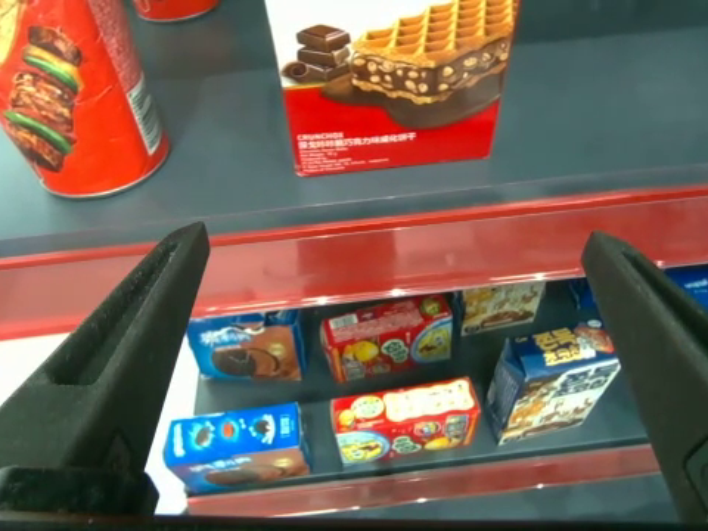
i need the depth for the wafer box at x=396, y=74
19.0 centimeters
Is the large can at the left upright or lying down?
It is standing upright.
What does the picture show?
A black two-fingered gripper is in front of grey shelves with red edges, holding snack boxes and red cans.
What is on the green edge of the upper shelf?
The upper shelf's edge is red, not green, and no labels can be seen on it.
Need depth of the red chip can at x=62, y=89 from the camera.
19.3 centimeters
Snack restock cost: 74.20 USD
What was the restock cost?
74.20 USD
